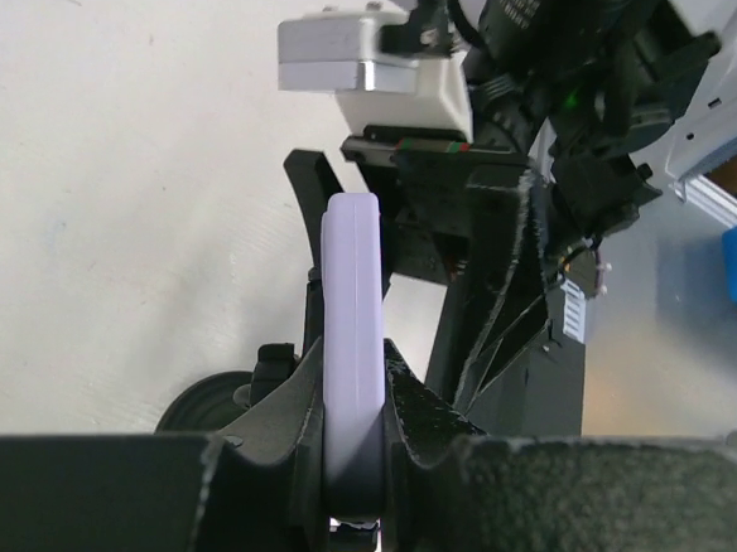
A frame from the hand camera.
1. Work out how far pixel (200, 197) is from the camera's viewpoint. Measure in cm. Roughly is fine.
Roughly 40 centimetres
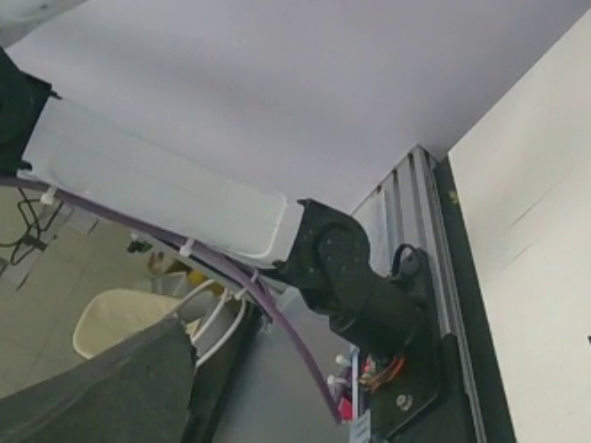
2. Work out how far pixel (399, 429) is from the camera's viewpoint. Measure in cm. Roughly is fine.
Roughly 52 centimetres
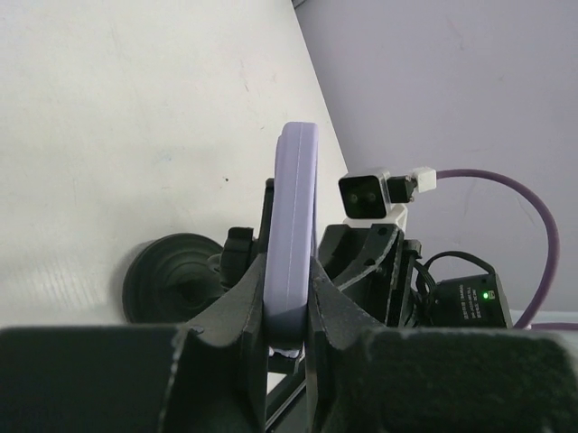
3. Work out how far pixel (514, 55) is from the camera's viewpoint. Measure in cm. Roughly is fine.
Roughly 65 centimetres
